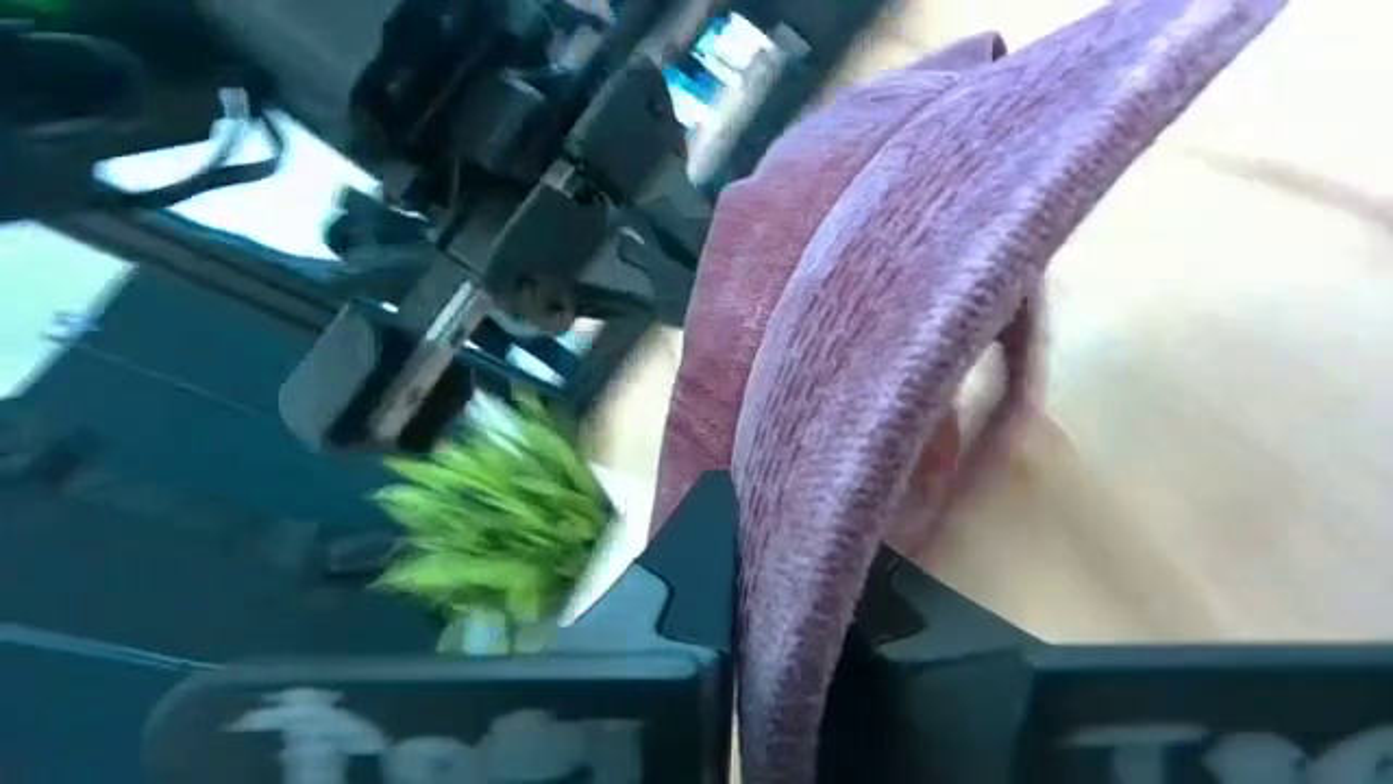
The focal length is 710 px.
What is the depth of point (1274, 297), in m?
0.206
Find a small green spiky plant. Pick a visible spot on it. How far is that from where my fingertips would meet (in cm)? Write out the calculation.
Where the fingertips would meet: at (762, 514), depth ≈ 10.9 cm
Small green spiky plant: at (501, 508), depth ≈ 31.8 cm
Ahead = object depth - fingertip depth = 31.8 - 10.9 = 20.9 cm
Right of the fingertips ≈ -9.7 cm
Down from the fingertips ≈ 3.3 cm
Straight-line distance = √(ahead² + right² + down²) = √(20.9² + (-9.7)² + 3.3²) = 23.3 cm
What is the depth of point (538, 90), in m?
0.174
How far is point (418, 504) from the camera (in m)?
0.323
